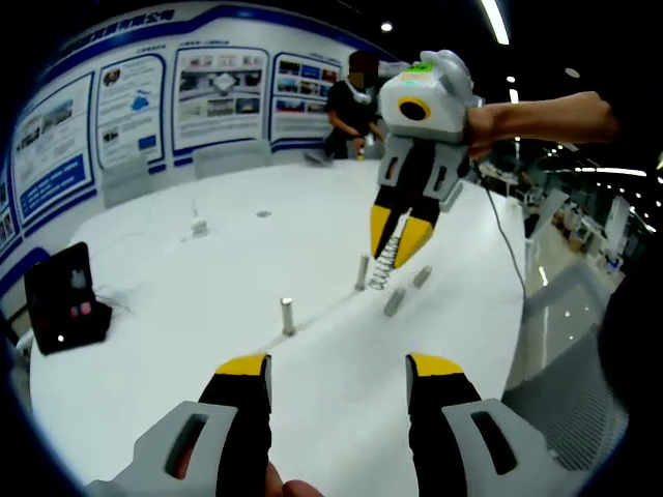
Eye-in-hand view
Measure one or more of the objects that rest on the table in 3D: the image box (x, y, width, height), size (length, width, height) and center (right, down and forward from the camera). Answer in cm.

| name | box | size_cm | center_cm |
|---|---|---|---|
| silver metal cylinder | [281, 297, 15, 40] | [1.2, 0.6, 5.8] | [-4.9, 8.0, 23.2] |
| silver metal cylinder | [383, 287, 23, 30] | [4.5, 1.6, 1.6] | [9.0, 7.6, 29.8] |

